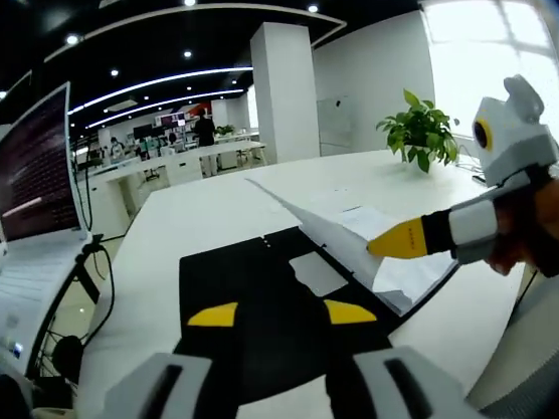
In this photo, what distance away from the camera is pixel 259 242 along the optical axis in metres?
0.440

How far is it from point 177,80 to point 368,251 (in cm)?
645.3

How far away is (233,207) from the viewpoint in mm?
638

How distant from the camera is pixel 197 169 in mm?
2179

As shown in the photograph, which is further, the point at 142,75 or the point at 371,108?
the point at 142,75

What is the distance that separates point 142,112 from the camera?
4.932m

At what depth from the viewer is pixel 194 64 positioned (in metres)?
3.858

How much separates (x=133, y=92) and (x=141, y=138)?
4.722ft

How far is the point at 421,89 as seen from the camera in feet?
5.964

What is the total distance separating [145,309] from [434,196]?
81.5 centimetres

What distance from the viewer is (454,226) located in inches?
3.69

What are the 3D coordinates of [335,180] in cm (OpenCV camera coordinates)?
(21.6, -11.3, 79.7)

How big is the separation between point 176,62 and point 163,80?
0.546 m

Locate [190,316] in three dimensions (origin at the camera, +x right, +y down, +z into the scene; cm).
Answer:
(-13.1, 15.6, 26.3)

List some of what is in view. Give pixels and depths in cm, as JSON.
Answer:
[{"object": "green plant", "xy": [419, 127], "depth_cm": 71.7}]

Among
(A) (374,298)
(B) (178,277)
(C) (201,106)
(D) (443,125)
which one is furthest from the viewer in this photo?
(C) (201,106)

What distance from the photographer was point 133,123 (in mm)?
4952

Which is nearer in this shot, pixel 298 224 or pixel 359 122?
pixel 298 224
